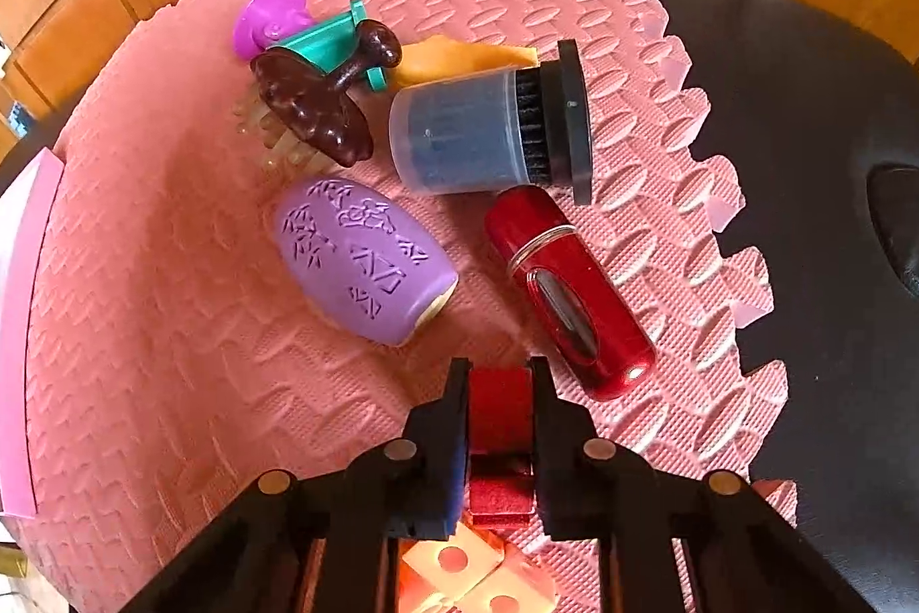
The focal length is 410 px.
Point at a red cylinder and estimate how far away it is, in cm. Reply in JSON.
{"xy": [574, 288], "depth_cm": 11.6}
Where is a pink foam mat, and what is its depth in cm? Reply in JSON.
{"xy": [171, 328], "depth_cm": 14.1}
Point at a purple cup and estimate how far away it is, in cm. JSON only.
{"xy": [269, 16], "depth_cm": 17.6}
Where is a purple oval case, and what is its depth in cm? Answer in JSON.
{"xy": [363, 261], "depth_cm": 11.8}
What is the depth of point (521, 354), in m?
0.132
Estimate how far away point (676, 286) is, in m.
0.138
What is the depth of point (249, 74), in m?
0.211
